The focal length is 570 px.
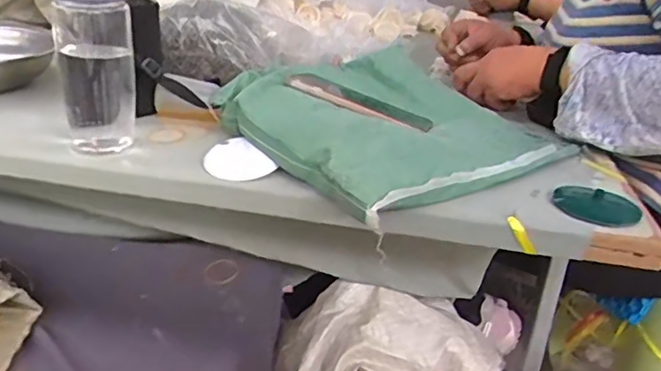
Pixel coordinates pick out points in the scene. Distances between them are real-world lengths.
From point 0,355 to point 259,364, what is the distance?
249 mm

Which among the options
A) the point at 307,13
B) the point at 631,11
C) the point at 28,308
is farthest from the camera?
the point at 307,13

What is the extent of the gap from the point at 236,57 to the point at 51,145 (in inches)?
10.11

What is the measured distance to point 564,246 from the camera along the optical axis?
485 mm

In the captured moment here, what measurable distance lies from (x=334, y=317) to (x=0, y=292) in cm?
37.7

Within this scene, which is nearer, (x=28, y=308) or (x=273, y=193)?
(x=273, y=193)

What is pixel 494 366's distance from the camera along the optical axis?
0.745 meters

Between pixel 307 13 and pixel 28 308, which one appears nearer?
pixel 28 308

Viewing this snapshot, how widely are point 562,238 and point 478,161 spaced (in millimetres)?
107

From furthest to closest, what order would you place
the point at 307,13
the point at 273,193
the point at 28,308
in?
the point at 307,13, the point at 28,308, the point at 273,193

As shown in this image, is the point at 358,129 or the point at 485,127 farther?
the point at 485,127

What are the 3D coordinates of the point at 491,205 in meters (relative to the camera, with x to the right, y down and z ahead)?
(0.146, 0.018, 0.517)

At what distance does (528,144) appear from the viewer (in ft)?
2.116

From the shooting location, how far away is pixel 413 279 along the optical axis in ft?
2.300

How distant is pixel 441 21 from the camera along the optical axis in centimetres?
131.8

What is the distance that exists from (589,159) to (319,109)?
1.005ft

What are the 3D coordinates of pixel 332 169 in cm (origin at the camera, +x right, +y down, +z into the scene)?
(0.2, -1.4, 49.2)

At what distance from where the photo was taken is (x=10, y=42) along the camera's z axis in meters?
0.782

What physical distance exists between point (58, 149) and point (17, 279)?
0.166 meters

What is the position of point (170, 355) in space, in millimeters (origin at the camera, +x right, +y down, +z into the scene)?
(-161, 172, 574)

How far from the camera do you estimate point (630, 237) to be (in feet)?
1.586

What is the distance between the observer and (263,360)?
62.9cm

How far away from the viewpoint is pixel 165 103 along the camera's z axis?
2.207 ft
